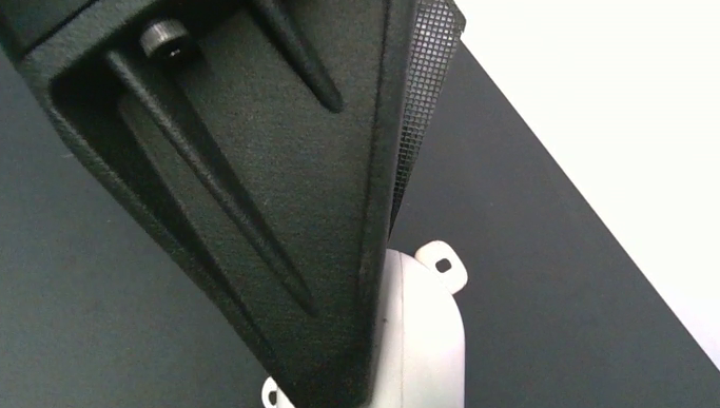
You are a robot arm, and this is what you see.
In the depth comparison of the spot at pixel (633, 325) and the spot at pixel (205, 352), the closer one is the spot at pixel (205, 352).
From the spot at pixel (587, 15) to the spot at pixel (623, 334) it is 41.0 centimetres.
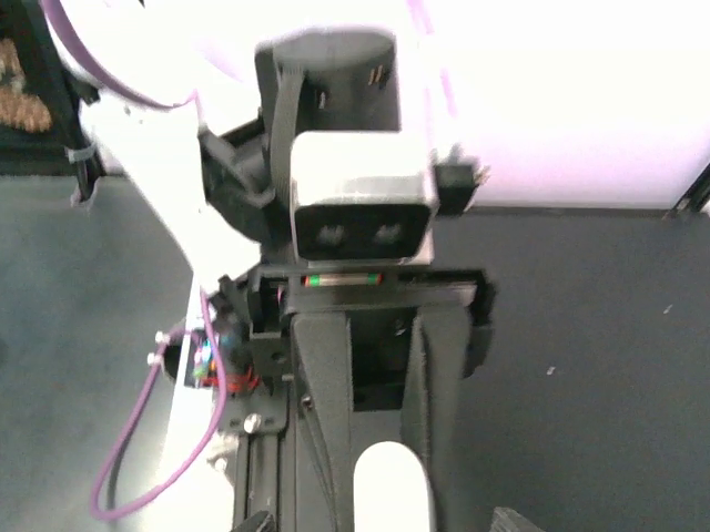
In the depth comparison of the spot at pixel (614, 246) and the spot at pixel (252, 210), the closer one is the spot at pixel (252, 210).
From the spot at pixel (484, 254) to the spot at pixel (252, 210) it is 47.8 centimetres.
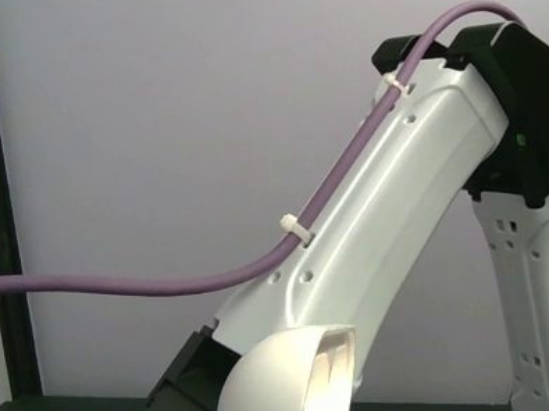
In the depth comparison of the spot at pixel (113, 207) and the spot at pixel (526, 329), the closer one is the spot at pixel (526, 329).
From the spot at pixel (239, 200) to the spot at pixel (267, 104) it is 13.3 centimetres.
